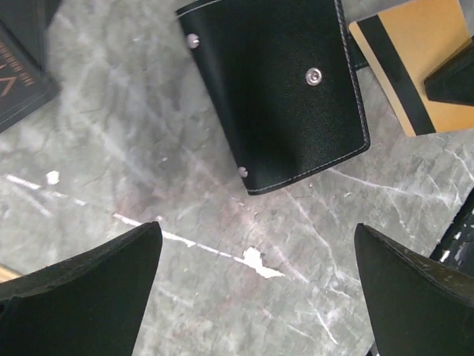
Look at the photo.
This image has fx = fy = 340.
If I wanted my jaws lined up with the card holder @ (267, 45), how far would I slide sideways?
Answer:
Right 0.004 meters
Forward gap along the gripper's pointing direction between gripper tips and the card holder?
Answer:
About 0.086 meters
